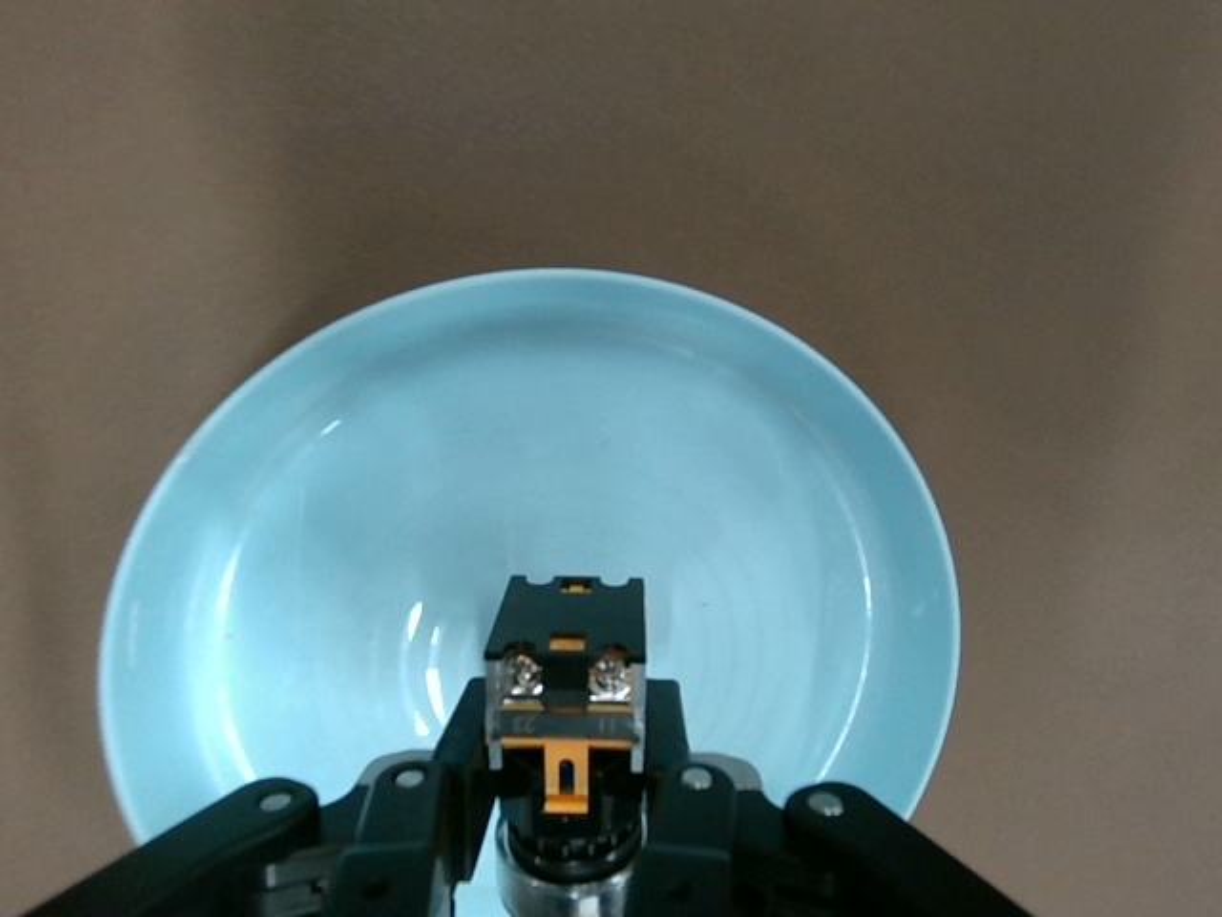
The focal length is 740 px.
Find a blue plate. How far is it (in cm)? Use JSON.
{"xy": [478, 430], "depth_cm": 15.7}
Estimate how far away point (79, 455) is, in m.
0.15
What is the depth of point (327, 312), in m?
0.15
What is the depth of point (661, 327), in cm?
15.2
